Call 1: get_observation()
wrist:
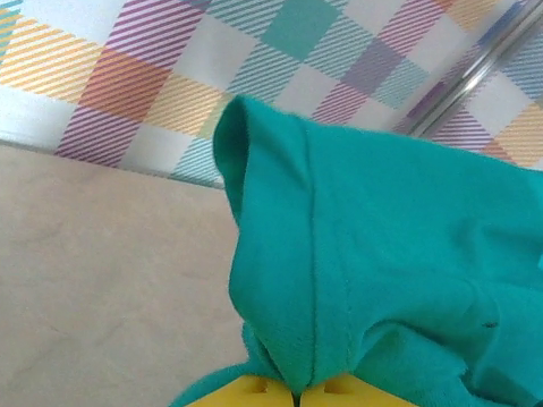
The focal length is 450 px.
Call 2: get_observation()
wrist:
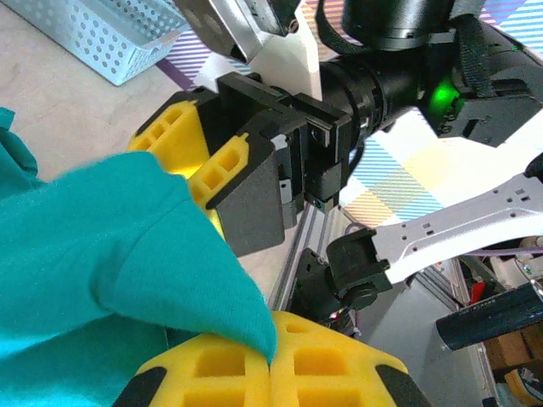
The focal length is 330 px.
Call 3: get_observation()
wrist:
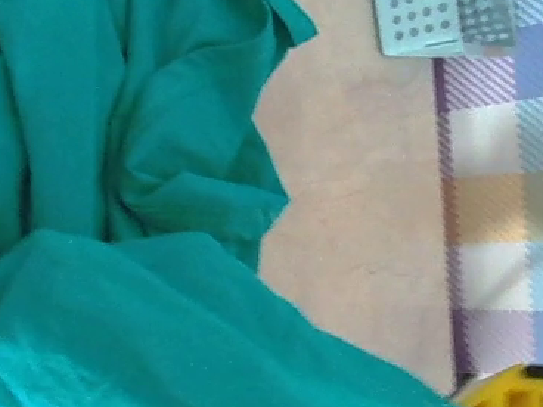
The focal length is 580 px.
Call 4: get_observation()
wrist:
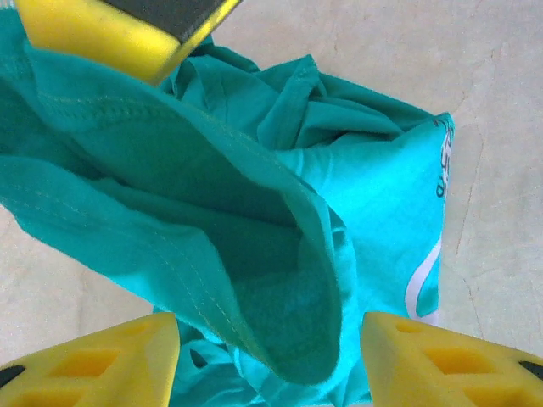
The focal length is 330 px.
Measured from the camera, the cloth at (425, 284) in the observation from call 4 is 8.4 in away.
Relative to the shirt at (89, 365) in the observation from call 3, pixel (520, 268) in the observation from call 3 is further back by 21.1 in.
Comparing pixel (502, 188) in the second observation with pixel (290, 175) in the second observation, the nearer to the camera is pixel (290, 175) in the second observation.
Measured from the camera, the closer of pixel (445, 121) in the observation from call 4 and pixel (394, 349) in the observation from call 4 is pixel (394, 349) in the observation from call 4.
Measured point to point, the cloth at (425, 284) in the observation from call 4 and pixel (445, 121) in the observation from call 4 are 4.3 in apart.
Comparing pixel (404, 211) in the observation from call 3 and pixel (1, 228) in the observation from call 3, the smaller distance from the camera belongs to pixel (1, 228) in the observation from call 3.
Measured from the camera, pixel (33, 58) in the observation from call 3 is 9.4 in away.
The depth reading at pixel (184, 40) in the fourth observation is 2.9 in.
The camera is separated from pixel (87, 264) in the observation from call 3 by 7.1 in.
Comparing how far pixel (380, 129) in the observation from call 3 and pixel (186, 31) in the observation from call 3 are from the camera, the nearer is pixel (186, 31) in the observation from call 3.
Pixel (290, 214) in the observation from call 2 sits 6.9 in from the camera.
